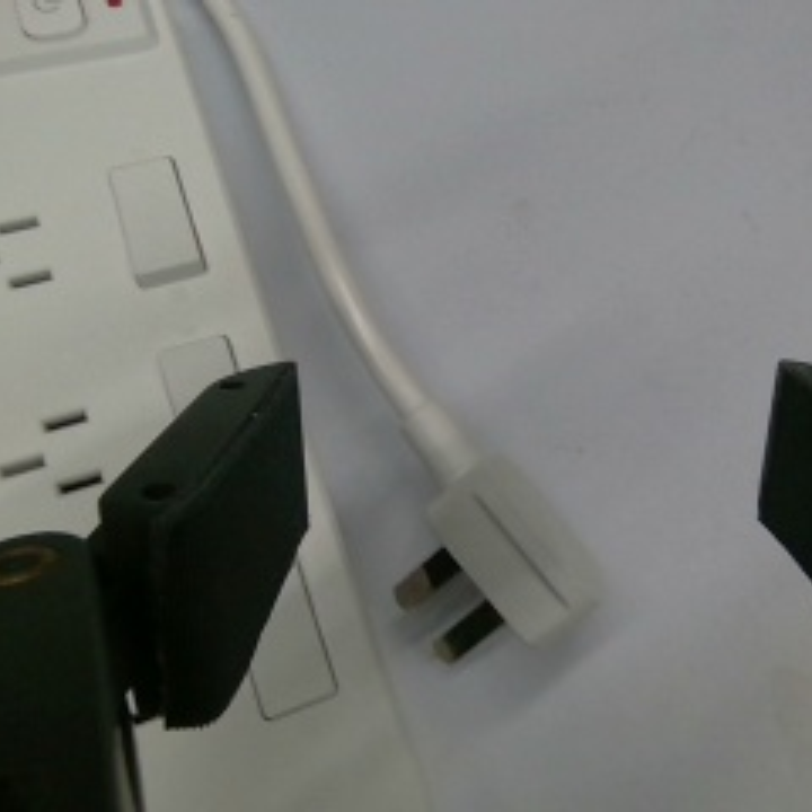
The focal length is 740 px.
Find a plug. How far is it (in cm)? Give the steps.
Pixel: (515, 549)
Edges: (434, 505), (544, 642)
Size in the image = √((544 − 434)² + (642 − 505)²) = 176 px
Real size ≈ 3.3 cm
Distance = focal length × real size ÷ size in the image = 740 × 3.3 ÷ 176 = 13.9 cm
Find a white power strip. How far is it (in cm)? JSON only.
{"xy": [21, 296], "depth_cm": 14.7}
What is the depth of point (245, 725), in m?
0.131
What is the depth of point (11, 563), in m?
0.071
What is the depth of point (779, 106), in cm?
22.5
